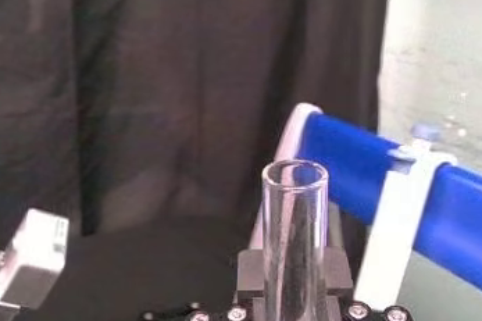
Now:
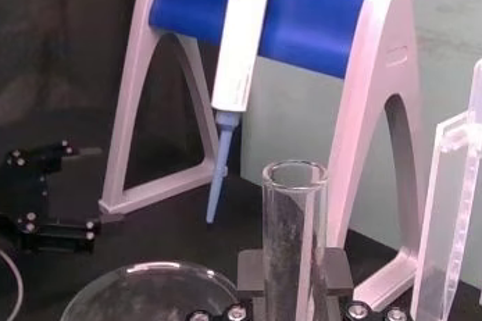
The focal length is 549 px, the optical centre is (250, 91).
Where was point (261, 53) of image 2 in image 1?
[417, 248]
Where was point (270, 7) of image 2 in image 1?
[430, 201]
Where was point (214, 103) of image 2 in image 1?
[358, 296]
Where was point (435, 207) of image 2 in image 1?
out of view
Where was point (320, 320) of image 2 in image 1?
moved
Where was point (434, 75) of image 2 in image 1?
out of view
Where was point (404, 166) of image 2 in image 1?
out of view
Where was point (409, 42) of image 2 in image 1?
out of view
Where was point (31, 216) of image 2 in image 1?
out of view
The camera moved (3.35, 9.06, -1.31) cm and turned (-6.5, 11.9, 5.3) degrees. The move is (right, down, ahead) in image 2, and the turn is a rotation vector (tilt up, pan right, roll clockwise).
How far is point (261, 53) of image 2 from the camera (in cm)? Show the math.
Same point in image 1: (417, 248)
Lens distortion: small
With the camera's turn undone = (417, 248) rotated by (6.5, -11.9, -5.3) degrees = (306, 168)
Parallax in y = 168 − 53 = 115 px
Pixels from centre = 168 − 91 = 77 px
Depth = (focal length × move down − pixels from centre × move ahead) / parallax = (549 × 9.06 − 77 × (-1.31)) / 115 = (4973.94 − (-100.87)) / 115 = 5074.81 / 115 = 44.1 cm
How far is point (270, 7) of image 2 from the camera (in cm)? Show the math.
Same point in image 1: (430, 201)
Lens distortion: small
With the camera's turn undone = (430, 201) rotated by (6.5, -11.9, -5.3) degrees = (314, 123)
Parallax in y = 123 − 7 = 116 px
Pixels from centre = 123 − 91 = 32 px
Depth = (focal length × move down − pixels from centre × move ahead) / parallax = (549 × 9.06 − 32 × (-1.31)) / 116 = (4973.94 − (-41.92)) / 116 = 5015.86 / 116 = 43.2 cm
